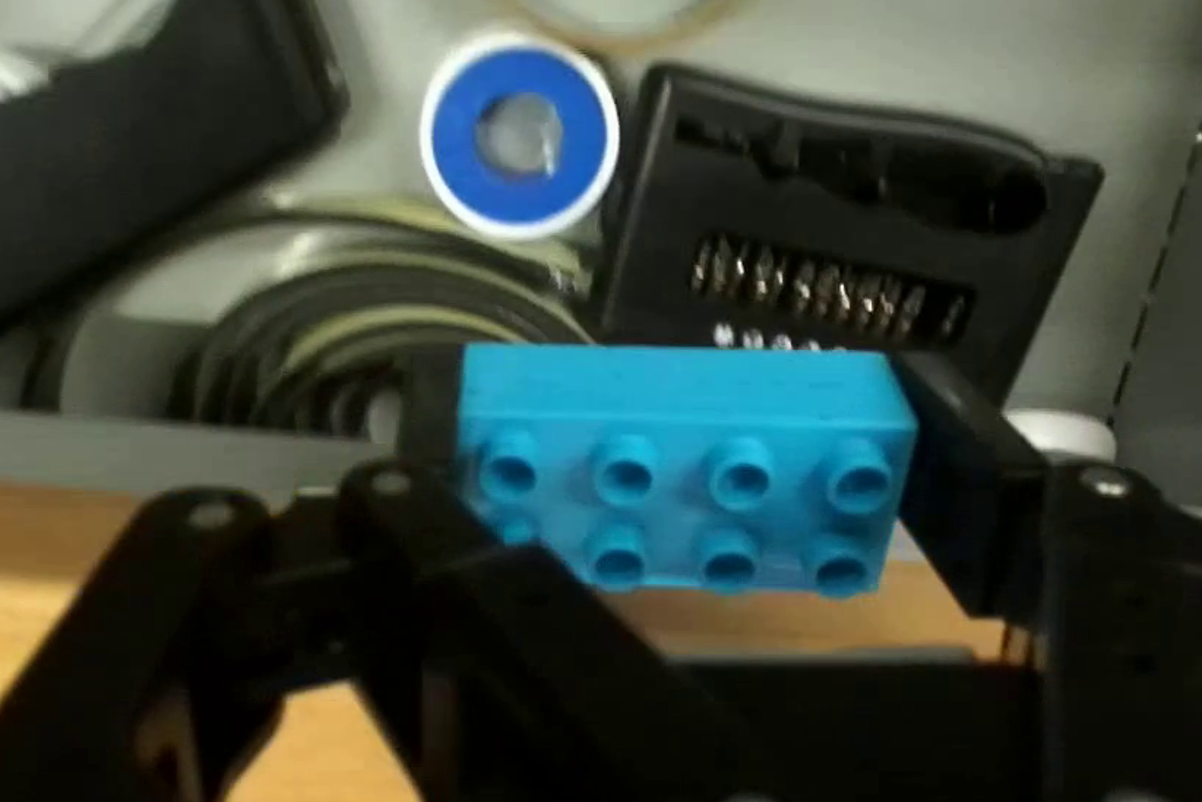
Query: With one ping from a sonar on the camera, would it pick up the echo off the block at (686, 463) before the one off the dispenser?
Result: yes
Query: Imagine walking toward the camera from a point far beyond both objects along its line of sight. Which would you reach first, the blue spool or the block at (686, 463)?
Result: the blue spool
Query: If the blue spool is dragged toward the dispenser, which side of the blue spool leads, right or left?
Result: left
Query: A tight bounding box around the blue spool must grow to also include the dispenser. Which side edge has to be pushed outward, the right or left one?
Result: left
